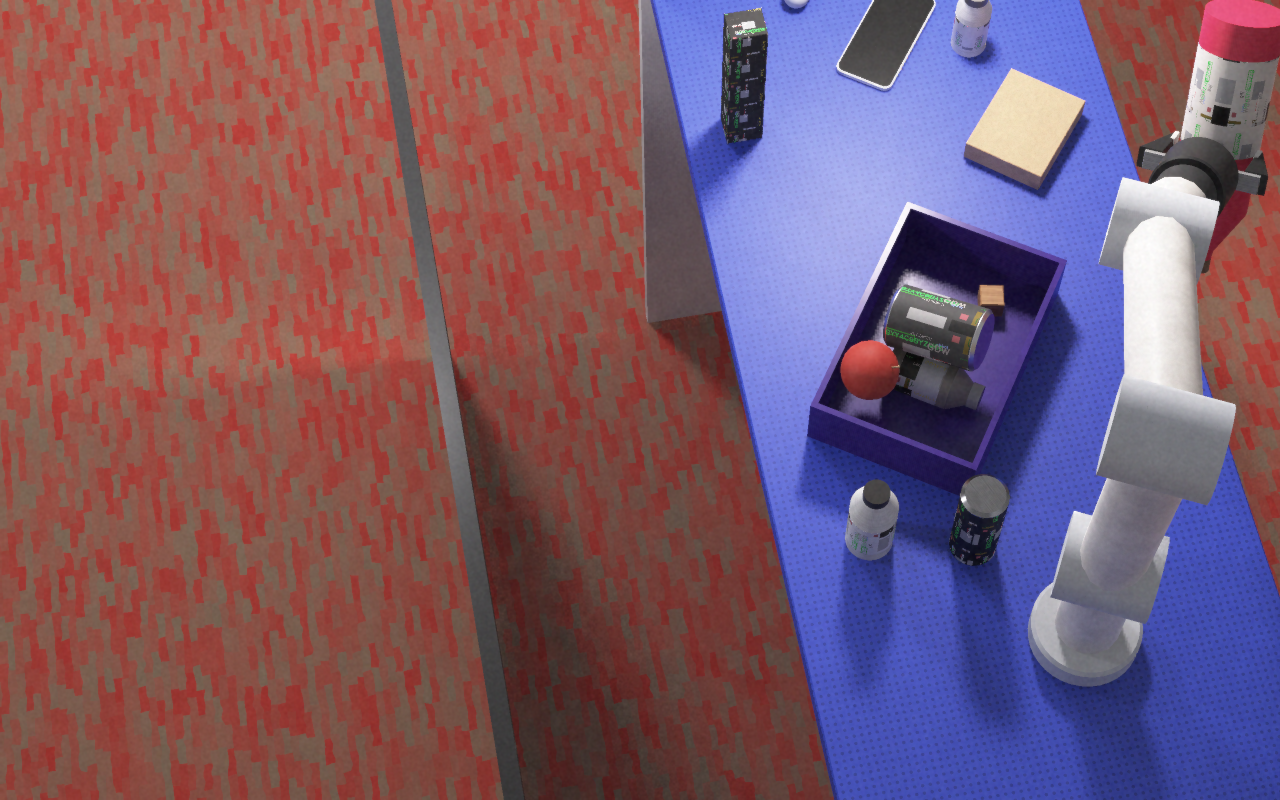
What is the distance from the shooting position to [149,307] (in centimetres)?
390.2

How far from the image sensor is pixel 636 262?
393.0 centimetres

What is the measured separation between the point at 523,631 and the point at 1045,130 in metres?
1.18

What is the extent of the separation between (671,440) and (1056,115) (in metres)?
1.03

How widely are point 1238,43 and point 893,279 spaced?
50.8 centimetres

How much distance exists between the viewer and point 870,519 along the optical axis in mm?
2624

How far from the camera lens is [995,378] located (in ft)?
9.21

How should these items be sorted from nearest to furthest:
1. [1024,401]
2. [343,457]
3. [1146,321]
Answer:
[1146,321]
[1024,401]
[343,457]

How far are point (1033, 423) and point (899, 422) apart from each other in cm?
15.6

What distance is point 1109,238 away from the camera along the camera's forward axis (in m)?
2.44

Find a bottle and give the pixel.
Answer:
(1233, 90)

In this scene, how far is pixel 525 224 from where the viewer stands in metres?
3.97

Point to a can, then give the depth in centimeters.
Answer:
(979, 519), 258.9 centimeters

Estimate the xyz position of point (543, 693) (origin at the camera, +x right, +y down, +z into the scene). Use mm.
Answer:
(-144, 438, 3578)

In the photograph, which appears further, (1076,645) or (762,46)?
(762,46)

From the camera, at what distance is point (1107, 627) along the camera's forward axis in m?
2.54

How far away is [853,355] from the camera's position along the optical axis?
2716 mm

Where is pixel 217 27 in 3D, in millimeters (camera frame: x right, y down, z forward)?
(-734, -647, 4166)

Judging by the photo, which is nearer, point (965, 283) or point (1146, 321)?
point (1146, 321)
